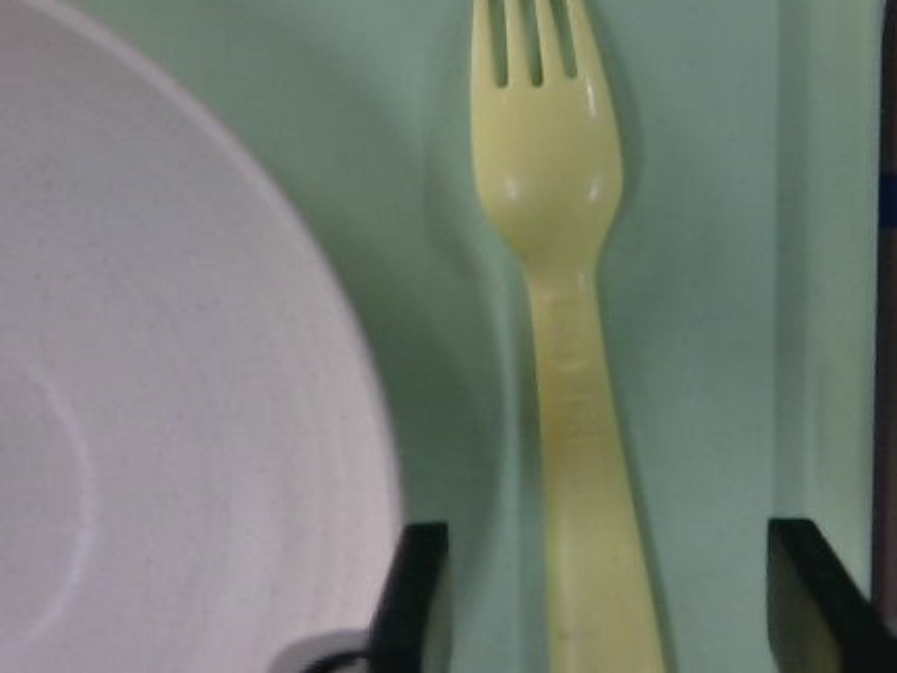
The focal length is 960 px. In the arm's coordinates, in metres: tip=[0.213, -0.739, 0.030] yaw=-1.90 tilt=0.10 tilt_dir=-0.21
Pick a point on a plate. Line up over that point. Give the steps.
Plate: at (131, 464)
Spot straight below the gripper: (602, 538)
Error right in the image ≈ -0.087 m
Error up in the image ≈ 0.016 m
Image right, in the arm's axes = (cos(yaw), sin(yaw)) = (cos(-1.90), sin(-1.90)) = (-0.323, -0.946)
Image up, in the arm's axes = (-sin(yaw), cos(yaw)) = (0.946, -0.323)
Move = error right × image right + error up × image up = -0.087 × (-0.323, -0.946) + 0.016 × (0.946, -0.323) = (0.043, 0.077) m
New position = tip + move = (0.213, -0.739) + (0.043, 0.077) = (0.256, -0.662) m
Distance to move = √(0.043² + 0.077²) = 0.088 m
Already lined up (within 0.02 m)? 0.088 ≥ 0.02, so no
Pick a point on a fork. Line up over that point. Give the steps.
Fork: at (547, 163)
Spot straight below the gripper: (602, 538)
Error right in the image ≈ -0.009 m
Error up in the image ≈ 0.069 m
Image right, in the arm's axes = (cos(yaw), sin(yaw)) = (cos(-1.90), sin(-1.90)) = (-0.323, -0.946)
Image up, in the arm's axes = (-sin(yaw), cos(yaw)) = (0.946, -0.323)
Move = error right × image right + error up × image up = -0.009 × (-0.323, -0.946) + 0.069 × (0.946, -0.323) = (0.068, -0.014) m
New position = tip + move = (0.213, -0.739) + (0.068, -0.014) = (0.281, -0.753) m
Distance to move = √(0.068² + (-0.014)²) = 0.069 m
Already lined up (within 0.02 m)? 0.069 ≥ 0.02, so no
